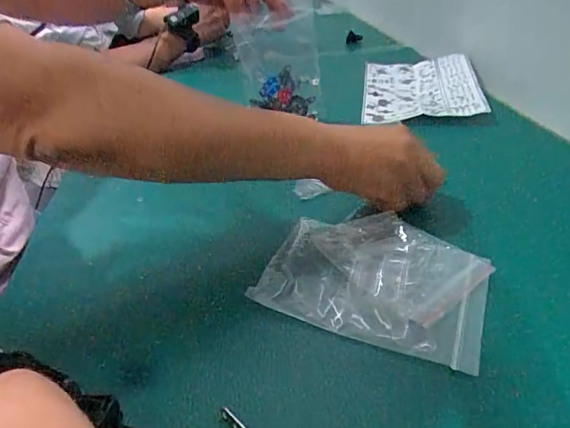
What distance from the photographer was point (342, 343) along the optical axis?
0.30m

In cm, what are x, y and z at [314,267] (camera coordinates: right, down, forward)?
(2.4, 4.4, 35.4)

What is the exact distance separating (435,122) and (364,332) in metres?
0.37

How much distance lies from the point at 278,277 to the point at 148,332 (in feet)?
0.58

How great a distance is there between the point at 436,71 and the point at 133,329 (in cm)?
60.5

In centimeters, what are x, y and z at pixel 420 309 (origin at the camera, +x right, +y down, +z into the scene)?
(9.6, 6.8, 30.7)

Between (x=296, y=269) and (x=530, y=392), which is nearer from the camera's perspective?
(x=530, y=392)

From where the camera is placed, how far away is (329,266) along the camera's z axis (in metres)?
0.35

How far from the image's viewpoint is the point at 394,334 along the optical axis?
11.55 inches

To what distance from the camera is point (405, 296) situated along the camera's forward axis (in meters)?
0.32

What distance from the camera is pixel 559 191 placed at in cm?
44.8

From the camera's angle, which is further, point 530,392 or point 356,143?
point 356,143

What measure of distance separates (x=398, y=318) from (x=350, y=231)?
0.09m

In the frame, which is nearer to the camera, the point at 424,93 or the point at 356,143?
the point at 356,143

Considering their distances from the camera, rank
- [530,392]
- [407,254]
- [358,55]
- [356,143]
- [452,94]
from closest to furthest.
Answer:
[530,392]
[407,254]
[356,143]
[452,94]
[358,55]

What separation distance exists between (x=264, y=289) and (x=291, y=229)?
85 millimetres

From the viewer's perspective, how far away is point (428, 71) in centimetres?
72.6

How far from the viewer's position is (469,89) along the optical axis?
635 mm

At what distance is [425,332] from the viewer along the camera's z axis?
0.954 ft

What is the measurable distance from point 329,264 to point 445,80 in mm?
473

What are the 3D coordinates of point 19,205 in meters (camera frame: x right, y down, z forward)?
(-0.337, -0.010, 0.548)

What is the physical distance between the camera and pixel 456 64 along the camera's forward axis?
27.52 inches

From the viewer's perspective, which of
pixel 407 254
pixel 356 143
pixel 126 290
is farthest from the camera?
pixel 126 290
